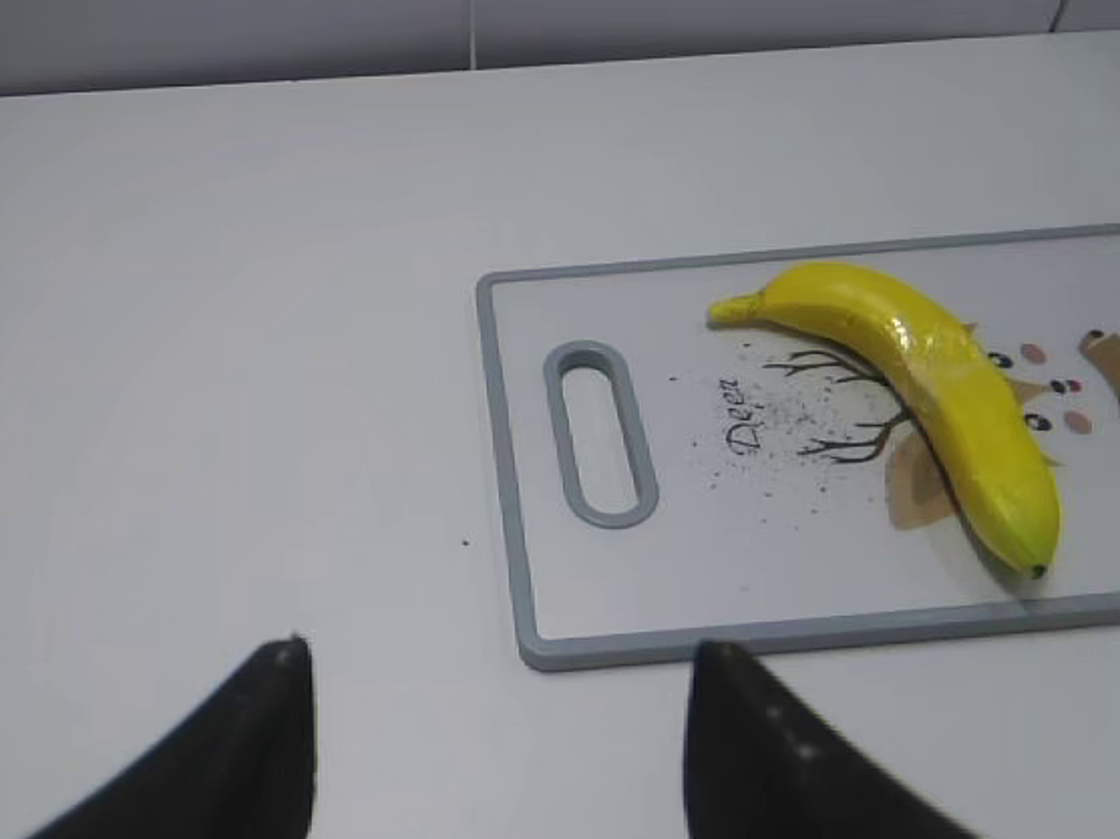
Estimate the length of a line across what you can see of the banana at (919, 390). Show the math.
Actual span ≈ 16.1 cm
Opposite edges: (777, 275), (1058, 503)
Span in the image = √((1058 − 777)² + (503 − 275)²) = 362 px
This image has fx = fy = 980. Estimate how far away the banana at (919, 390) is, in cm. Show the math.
Distance = focal length × actual span ÷ span in the image = 980 × 16.1 ÷ 362 = 43.6 cm
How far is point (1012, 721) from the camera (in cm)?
35.8
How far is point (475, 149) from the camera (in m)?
0.599
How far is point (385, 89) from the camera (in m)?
0.646
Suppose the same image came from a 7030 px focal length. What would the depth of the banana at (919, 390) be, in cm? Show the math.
Distance = focal length × actual span ÷ span in the image = 7030 × 16.1 ÷ 362 = 312.7 cm
